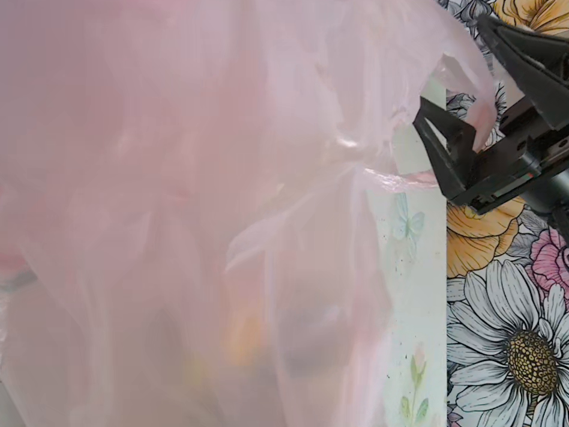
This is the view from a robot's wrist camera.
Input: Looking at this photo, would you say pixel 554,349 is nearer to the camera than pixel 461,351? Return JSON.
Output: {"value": true}
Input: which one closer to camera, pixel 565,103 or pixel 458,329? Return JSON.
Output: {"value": "pixel 565,103"}
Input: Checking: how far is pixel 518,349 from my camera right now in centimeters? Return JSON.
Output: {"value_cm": 68.0}
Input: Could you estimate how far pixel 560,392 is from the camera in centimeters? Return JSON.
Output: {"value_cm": 62.8}
